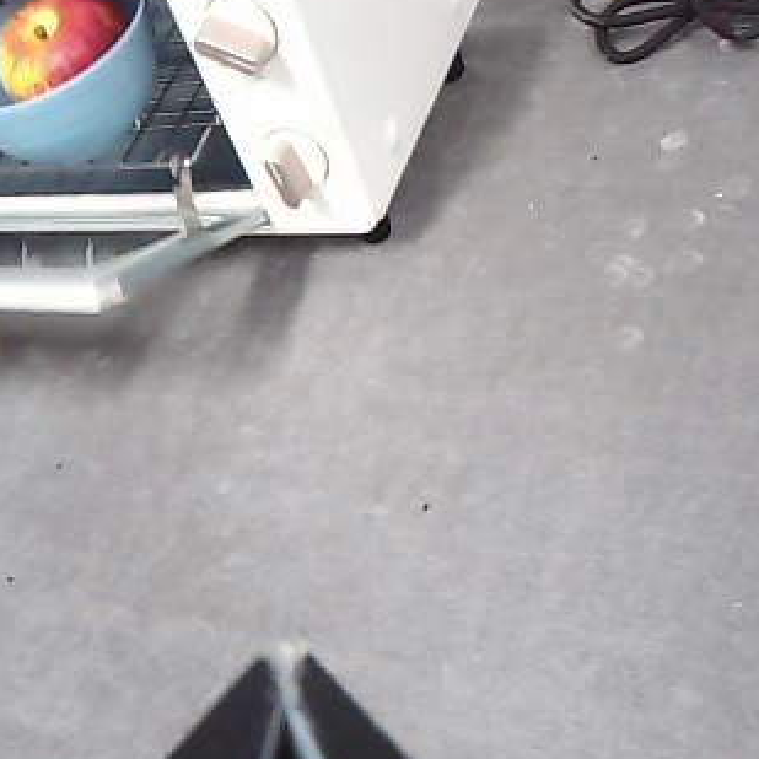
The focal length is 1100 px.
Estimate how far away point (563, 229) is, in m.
0.585
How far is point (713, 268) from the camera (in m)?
0.535
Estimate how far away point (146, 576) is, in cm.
53.8
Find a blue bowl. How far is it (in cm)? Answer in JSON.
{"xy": [77, 119], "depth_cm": 56.4}
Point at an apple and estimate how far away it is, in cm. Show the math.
Position in the image: (55, 38)
Endpoints: (25, 3), (81, 71)
Apparent size = √((81 − 25)² + (71 − 3)²) = 88 px
Actual size ≈ 4.7 cm
Distance = focal length × actual size / apparent size = 1100 × 4.7 / 88 = 58.8 cm
